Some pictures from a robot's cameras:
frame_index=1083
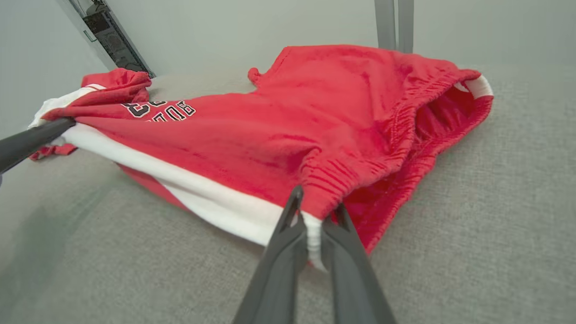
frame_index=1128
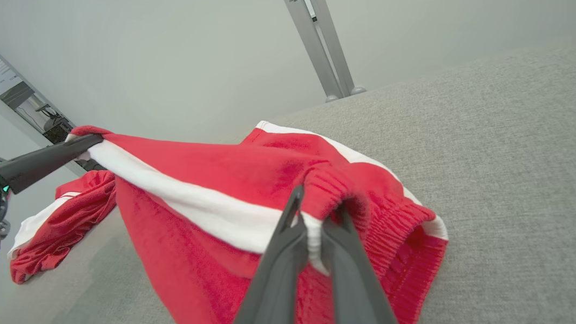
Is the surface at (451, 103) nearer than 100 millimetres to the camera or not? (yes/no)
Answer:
No.
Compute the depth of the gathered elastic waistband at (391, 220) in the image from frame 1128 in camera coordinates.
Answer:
119 millimetres.
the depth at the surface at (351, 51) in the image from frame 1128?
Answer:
596 millimetres.
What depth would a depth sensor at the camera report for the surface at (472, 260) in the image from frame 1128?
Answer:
136 millimetres.
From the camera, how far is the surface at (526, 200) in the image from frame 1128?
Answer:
145 millimetres.
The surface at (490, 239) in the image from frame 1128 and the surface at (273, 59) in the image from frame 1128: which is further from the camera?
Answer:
The surface at (273, 59) in the image from frame 1128.
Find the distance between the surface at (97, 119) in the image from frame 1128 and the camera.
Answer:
990 millimetres.
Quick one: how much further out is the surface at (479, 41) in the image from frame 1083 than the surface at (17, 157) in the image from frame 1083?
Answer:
259 millimetres.
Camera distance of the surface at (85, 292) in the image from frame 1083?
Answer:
205 millimetres.
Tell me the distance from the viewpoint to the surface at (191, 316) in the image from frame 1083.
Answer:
160 millimetres.
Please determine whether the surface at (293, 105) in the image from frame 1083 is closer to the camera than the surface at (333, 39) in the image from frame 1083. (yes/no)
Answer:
Yes.
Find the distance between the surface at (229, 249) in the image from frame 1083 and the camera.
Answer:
184 millimetres.
